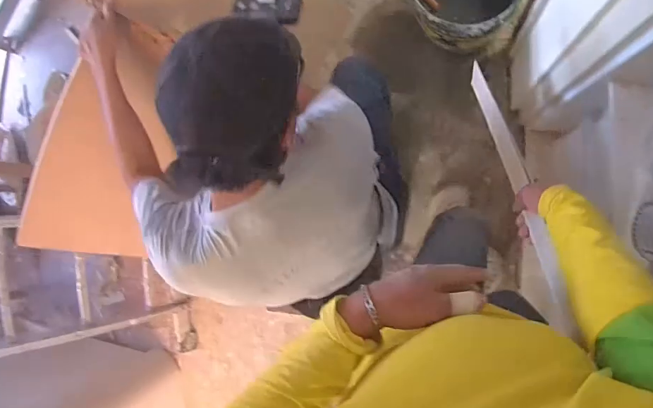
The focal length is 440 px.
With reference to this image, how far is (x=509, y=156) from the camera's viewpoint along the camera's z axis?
0.68 m

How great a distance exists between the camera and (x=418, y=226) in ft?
4.26

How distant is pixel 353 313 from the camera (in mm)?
421

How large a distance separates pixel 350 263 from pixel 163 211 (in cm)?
35.2

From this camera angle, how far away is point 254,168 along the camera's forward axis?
1.723ft

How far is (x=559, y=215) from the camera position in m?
0.48

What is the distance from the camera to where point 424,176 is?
4.276 ft

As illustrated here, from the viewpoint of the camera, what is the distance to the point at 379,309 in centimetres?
42.0

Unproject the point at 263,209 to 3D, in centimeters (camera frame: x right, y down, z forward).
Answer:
(-8.8, 0.8, 60.5)

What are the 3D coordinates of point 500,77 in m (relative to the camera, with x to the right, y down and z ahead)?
(0.537, -0.404, 1.261)

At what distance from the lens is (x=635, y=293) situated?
349 millimetres

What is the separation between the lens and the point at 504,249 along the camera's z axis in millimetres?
1264

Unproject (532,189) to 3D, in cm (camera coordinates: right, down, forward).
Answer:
(29.4, -2.0, 58.0)
